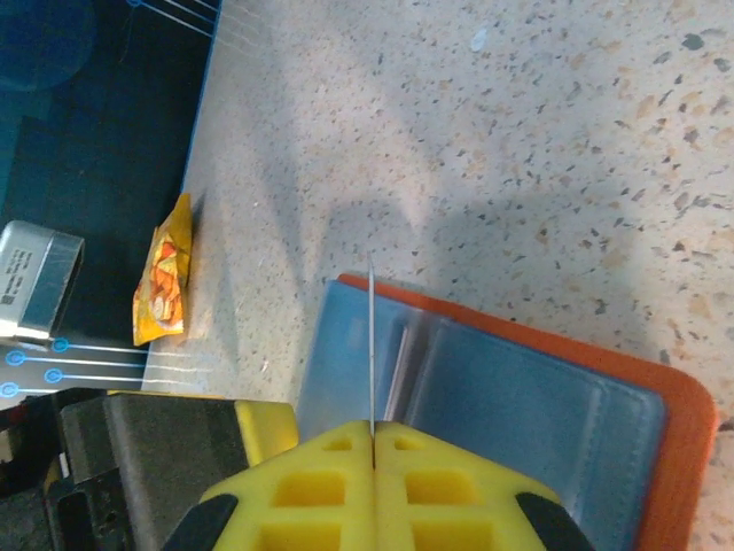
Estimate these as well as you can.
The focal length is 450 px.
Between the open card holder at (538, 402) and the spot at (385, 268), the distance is 0.087 meters.
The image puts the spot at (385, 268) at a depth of 0.174 meters.
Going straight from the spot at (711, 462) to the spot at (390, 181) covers 0.135 meters.
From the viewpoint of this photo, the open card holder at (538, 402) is 0.100 meters away.
